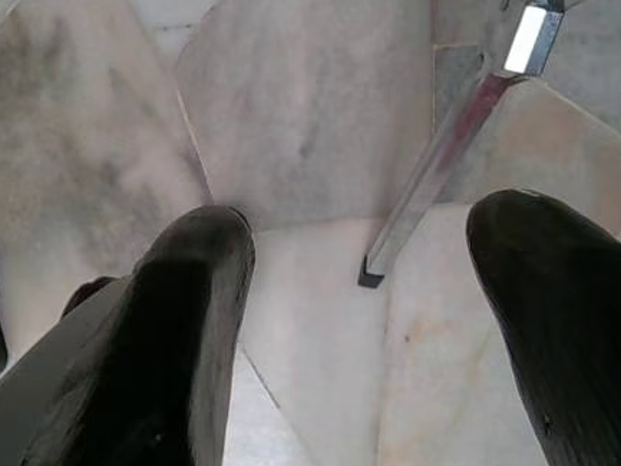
For the surface at (x=492, y=158) and the surface at (x=512, y=288), how much farther from the camera is the first? -> Something like 0.552 meters.
What's the range from the camera to the floor at (x=39, y=75)? -> I'd say 0.602 meters.
distance from camera to the surface at (x=297, y=69)? -> Looks like 0.615 meters.
i need the depth for the surface at (x=128, y=45) -> About 0.603 meters from the camera.
